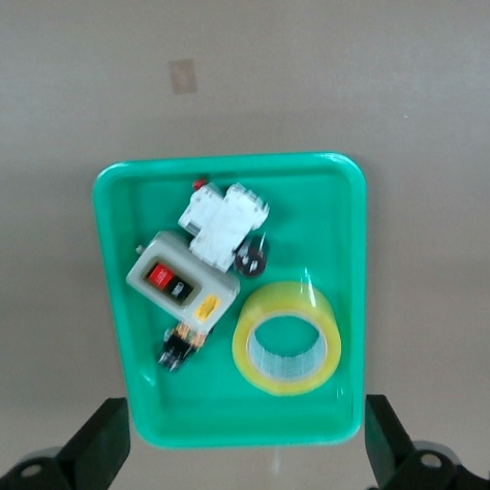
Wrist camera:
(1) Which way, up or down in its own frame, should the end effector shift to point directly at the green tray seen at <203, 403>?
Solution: Go down.
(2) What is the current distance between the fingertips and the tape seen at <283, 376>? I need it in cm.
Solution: 27.1cm, roughly.
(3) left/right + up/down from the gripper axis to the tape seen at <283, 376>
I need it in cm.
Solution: It's 2.0cm to the right and 9.2cm down.
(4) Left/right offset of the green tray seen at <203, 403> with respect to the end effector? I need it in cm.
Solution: Close to 7.7cm to the left.
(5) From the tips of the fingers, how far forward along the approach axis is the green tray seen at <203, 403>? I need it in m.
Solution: Still 0.310m.
